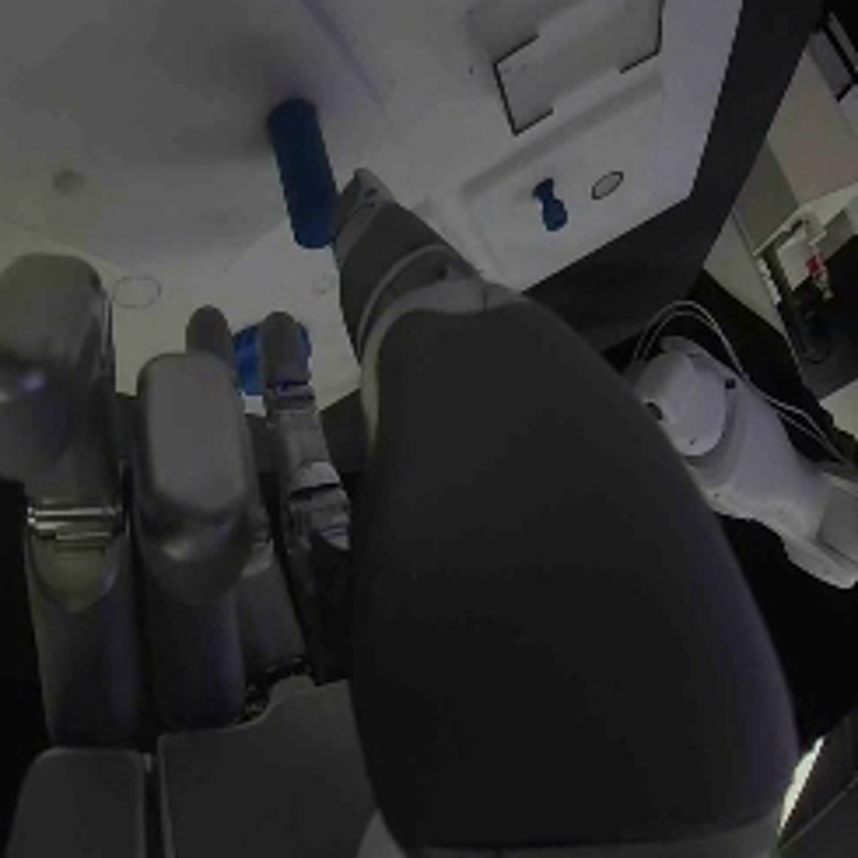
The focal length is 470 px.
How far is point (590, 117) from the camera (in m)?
0.202
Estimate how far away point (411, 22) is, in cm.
13.6
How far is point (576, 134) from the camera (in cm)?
20.6
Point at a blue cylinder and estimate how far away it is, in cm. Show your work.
Position in the image: (306, 180)
Endpoints: (288, 104), (324, 247)
Apparent span = √((324 - 288)² + (247 - 104)²) = 147 px
Real span ≈ 4.0 cm
Depth = focal length · real span / apparent span = 470 · 4.0 / 147 = 12.8 cm
